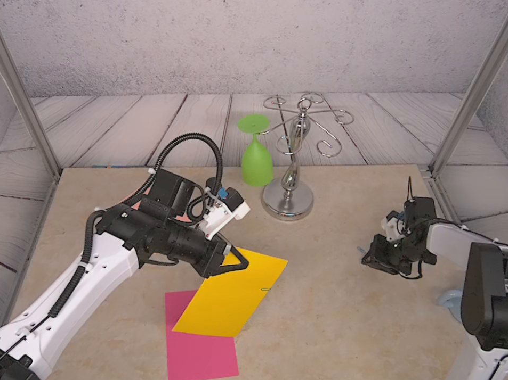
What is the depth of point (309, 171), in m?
1.245
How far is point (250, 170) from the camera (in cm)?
101.7
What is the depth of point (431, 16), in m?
0.923
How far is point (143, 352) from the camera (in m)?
0.876
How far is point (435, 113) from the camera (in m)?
1.133
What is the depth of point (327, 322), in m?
0.923
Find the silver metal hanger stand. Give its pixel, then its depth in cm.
(310, 109), 92.5 cm
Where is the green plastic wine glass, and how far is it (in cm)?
(257, 171), 101.6 cm
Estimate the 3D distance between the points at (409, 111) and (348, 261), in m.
0.465
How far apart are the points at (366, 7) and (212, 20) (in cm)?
35.0
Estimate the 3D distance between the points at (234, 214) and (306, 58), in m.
0.543
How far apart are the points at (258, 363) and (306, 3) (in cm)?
80.1
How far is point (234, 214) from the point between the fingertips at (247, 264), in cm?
10.7
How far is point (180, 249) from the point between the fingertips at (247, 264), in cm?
14.5
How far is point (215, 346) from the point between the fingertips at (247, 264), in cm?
27.7
